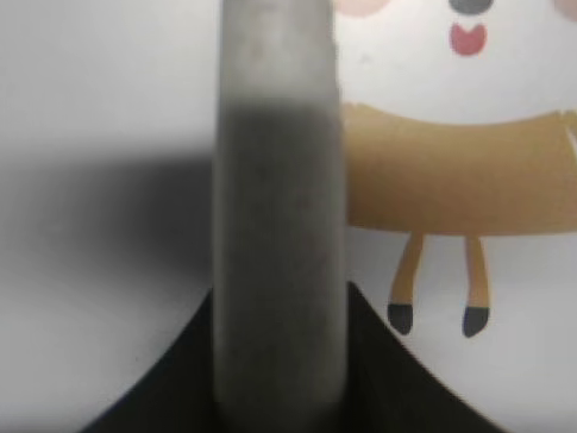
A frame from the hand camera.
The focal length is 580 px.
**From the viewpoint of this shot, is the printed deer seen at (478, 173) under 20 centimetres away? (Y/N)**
Y.

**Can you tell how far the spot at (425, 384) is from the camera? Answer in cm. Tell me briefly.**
The z-distance from the camera to the spot at (425, 384) is 8.1 centimetres.

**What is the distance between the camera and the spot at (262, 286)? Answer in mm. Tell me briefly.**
The camera sees the spot at (262, 286) at a depth of 85 millimetres.

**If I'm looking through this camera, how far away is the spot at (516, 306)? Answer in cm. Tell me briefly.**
From the lens, the spot at (516, 306) is about 12.9 centimetres away.

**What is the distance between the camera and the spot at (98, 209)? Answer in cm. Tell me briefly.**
In camera coordinates, the spot at (98, 209) has a depth of 12.9 centimetres.

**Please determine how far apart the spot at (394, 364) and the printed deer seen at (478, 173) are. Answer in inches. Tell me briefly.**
Straight-line distance, the spot at (394, 364) to the printed deer seen at (478, 173): 2.1 inches.

